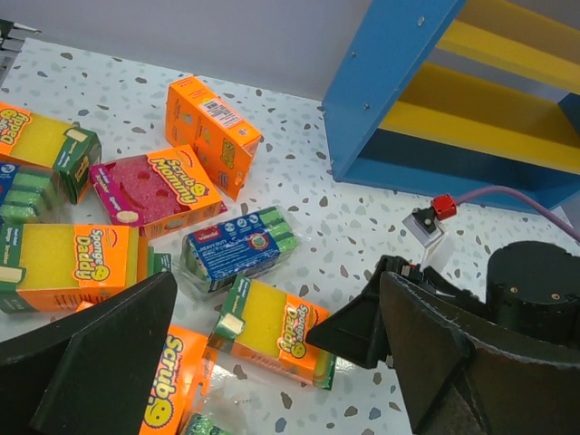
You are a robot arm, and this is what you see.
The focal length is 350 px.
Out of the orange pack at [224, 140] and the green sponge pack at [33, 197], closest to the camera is the green sponge pack.
